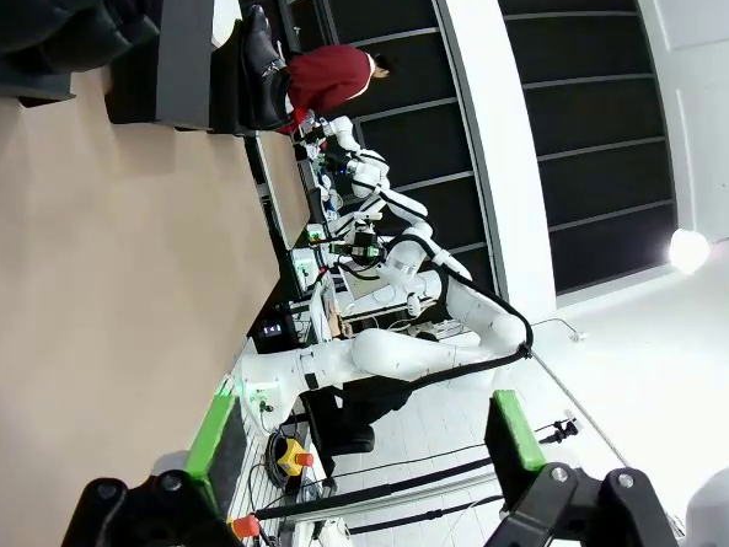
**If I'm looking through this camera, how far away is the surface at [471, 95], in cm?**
Along the camera's viewing axis, the surface at [471, 95] is 416.1 cm out.

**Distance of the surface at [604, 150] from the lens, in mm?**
The estimated depth of the surface at [604, 150] from the camera is 4295 mm.

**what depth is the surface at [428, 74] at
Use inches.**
Relative to the camera, the surface at [428, 74] sits at a depth of 169.7 in.

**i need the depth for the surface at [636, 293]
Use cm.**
In this image, the depth of the surface at [636, 293] is roughly 433.2 cm.

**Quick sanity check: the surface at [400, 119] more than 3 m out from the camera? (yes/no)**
yes

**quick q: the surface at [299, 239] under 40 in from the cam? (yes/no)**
no

